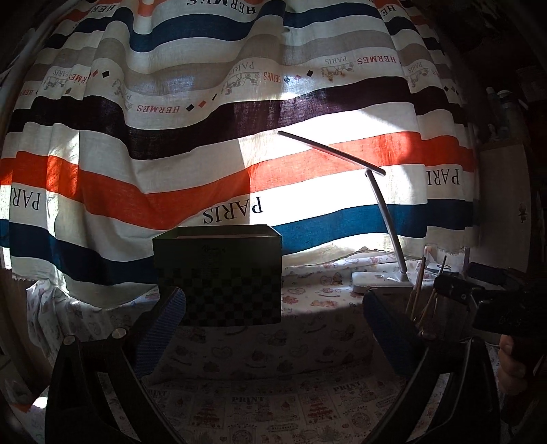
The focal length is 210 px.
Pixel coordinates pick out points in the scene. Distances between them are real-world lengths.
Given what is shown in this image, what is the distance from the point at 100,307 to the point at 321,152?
52.7cm

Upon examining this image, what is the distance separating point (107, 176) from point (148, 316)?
29.2 cm

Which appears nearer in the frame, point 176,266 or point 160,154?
point 176,266

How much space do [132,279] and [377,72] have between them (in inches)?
24.66

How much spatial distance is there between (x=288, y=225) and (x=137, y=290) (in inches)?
12.97

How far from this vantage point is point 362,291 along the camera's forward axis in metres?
0.36

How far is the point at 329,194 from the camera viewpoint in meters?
0.42

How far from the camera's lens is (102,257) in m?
0.27

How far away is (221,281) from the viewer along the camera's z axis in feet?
0.87

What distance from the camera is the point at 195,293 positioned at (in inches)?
10.33

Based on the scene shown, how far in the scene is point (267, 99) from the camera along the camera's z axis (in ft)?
1.14

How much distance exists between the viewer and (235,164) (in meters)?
0.35

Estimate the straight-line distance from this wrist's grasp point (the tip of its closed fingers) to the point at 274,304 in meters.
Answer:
0.17

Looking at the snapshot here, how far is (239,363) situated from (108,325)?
0.823ft

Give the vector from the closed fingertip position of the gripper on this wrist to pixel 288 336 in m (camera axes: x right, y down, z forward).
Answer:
(0.027, 0.147, 0.186)

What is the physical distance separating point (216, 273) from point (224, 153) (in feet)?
0.63

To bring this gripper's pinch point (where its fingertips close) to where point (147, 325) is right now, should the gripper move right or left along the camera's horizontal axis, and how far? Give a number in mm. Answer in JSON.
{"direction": "left", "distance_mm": 51}

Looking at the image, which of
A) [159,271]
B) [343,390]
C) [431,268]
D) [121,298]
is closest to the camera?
[159,271]

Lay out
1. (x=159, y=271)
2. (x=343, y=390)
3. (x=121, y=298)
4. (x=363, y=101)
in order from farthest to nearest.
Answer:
(x=363, y=101) > (x=121, y=298) > (x=343, y=390) > (x=159, y=271)

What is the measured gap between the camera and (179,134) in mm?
318

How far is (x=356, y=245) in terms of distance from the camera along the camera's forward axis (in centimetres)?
44.7

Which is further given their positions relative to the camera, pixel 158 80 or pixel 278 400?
pixel 158 80

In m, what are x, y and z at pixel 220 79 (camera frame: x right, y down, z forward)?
(-0.101, -0.289, 0.326)

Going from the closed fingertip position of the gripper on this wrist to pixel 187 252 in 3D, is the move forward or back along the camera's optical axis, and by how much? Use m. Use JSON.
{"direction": "forward", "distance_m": 0.124}

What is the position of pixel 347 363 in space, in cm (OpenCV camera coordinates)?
(15.3, 27.4, 34.1)

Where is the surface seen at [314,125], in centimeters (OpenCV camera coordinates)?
(8.9, -21.5, 39.8)

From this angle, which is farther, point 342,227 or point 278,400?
point 342,227
